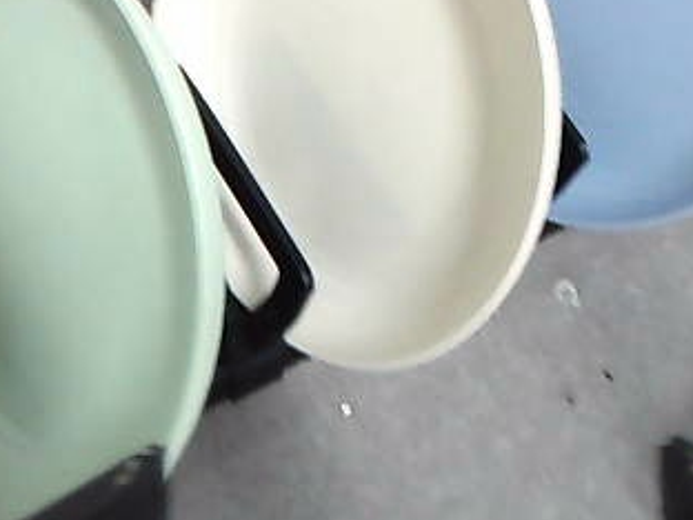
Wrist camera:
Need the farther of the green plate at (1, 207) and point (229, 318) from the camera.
Point (229, 318) is further.

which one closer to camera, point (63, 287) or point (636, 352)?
Point (63, 287) is closer.

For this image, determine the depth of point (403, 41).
Depth: 14.6 inches.

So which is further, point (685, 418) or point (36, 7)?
Point (685, 418) is the more distant one.

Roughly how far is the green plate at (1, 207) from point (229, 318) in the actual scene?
About 3.9 inches, straight-line.

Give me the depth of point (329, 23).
About 15.5 inches from the camera.

